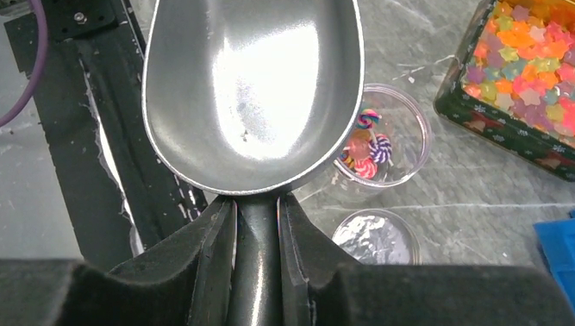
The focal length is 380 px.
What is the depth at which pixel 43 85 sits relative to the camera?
0.38 m

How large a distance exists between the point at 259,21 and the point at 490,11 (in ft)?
1.11

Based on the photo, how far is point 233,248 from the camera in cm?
11.1

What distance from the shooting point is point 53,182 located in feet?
1.17

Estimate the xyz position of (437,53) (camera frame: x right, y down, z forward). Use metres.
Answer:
(0.170, -0.125, 0.428)

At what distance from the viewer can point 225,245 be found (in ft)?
0.35

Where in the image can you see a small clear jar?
(382,141)

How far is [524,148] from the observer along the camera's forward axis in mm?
388

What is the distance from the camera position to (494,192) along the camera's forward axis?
1.297 feet

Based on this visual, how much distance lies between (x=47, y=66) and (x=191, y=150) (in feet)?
1.12

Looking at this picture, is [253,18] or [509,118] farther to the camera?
[509,118]

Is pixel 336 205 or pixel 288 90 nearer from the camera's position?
pixel 288 90

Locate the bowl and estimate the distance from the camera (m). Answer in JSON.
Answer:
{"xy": [253, 68], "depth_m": 0.149}

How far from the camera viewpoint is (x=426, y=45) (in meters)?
0.43

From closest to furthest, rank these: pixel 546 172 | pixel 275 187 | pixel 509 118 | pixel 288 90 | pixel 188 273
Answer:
pixel 188 273 < pixel 275 187 < pixel 288 90 < pixel 509 118 < pixel 546 172

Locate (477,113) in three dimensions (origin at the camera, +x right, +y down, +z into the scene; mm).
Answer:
(187, -49, 374)

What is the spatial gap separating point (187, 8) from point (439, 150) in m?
0.33

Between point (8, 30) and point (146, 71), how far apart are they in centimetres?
37.7

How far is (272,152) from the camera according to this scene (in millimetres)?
146
